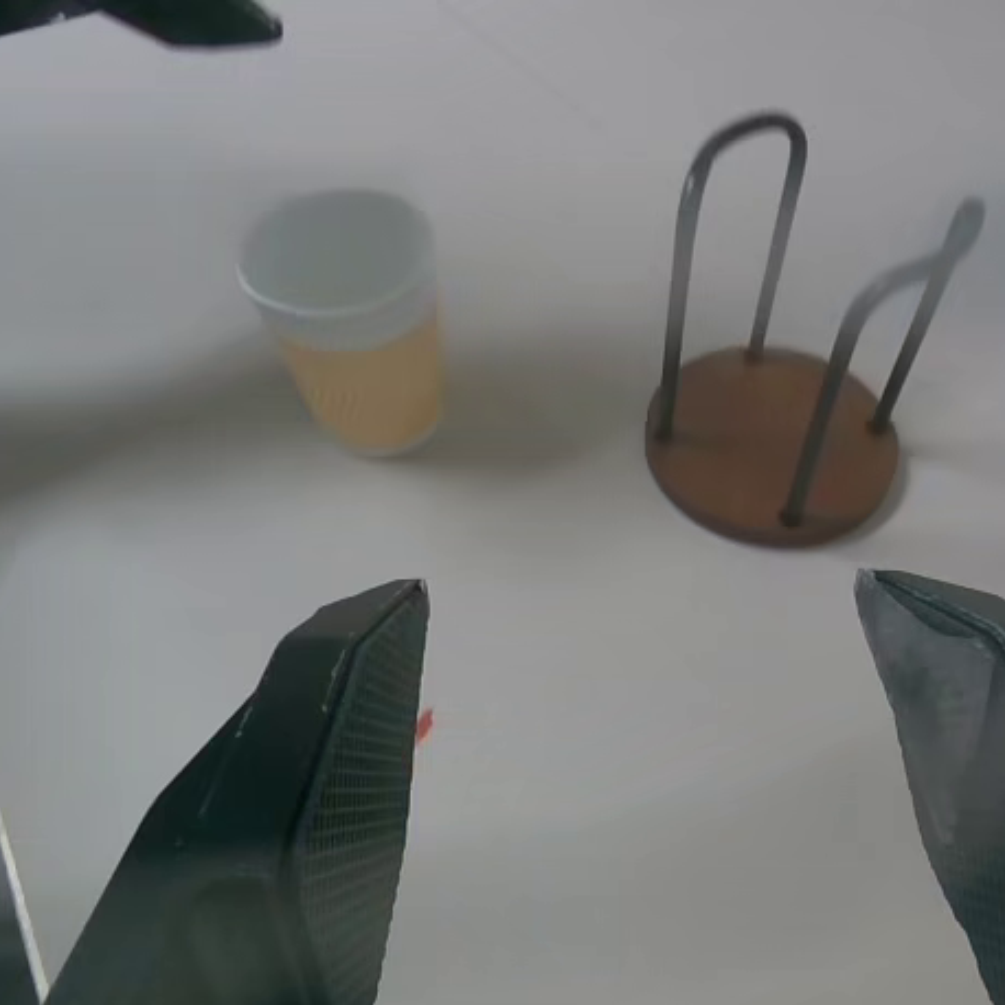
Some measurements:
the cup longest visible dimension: 9.6 centimeters
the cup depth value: 29.7 centimeters
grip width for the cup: 5.9 centimeters
